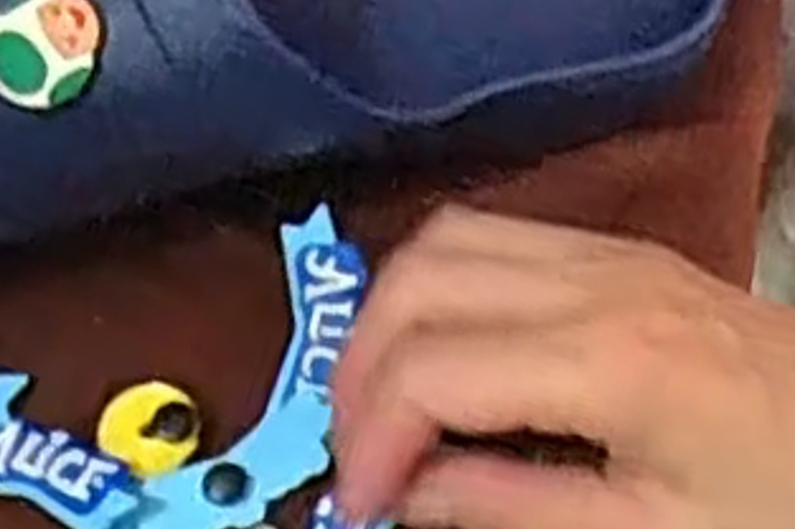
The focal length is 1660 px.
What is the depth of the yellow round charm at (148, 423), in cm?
41.2
